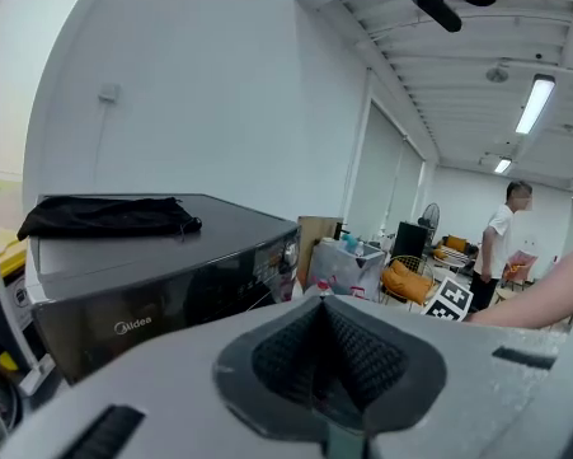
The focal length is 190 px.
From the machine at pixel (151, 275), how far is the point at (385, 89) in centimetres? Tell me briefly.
The distance separating the machine at pixel (151, 275) and the point at (385, 89) is roughly 284.7 centimeters.

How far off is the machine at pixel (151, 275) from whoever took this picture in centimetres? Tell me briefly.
The machine at pixel (151, 275) has a depth from the camera of 21.9 centimeters.

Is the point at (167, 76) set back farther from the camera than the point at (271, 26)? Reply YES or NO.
NO

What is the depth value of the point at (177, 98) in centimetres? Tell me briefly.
The depth of the point at (177, 98) is 80.0 centimeters.

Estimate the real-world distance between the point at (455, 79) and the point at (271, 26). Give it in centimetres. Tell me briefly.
A string stretched from the point at (455, 79) to the point at (271, 26) would measure 218.7 centimeters.

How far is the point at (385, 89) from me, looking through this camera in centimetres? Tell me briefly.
In camera coordinates, the point at (385, 89) has a depth of 185.4 centimeters.

